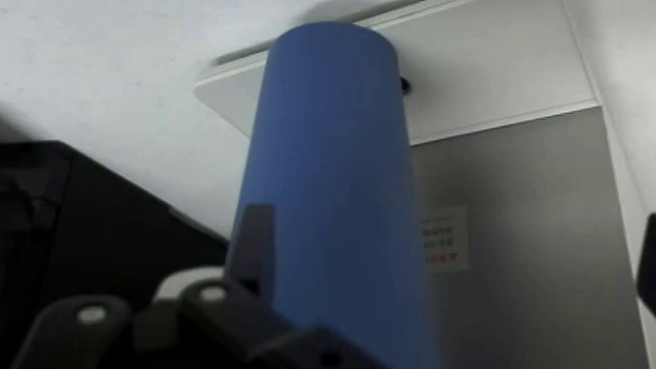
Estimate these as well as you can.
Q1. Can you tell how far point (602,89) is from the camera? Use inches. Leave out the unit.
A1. 13.9

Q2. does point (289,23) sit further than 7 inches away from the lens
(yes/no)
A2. Yes

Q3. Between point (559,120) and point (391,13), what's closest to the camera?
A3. point (391,13)

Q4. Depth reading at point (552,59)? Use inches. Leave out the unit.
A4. 11.7

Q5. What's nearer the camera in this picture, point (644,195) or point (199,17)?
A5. point (199,17)

